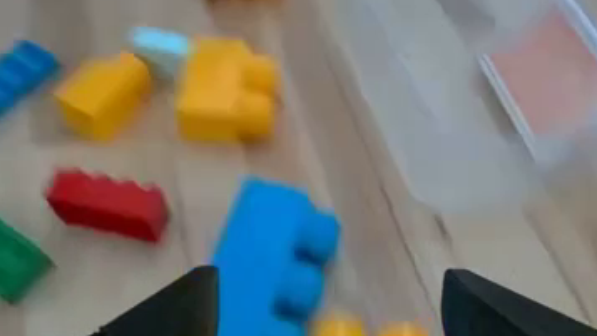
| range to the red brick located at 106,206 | 0.292 m |
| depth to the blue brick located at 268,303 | 0.266 m |
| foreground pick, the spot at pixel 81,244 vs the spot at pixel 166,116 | The spot at pixel 81,244 |
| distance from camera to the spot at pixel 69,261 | 0.304 m |
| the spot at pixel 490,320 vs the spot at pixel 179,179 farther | The spot at pixel 179,179 |
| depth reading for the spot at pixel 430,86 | 0.384 m |
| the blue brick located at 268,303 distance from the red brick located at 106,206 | 0.104 m |
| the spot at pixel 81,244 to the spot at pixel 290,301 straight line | 0.130 m |
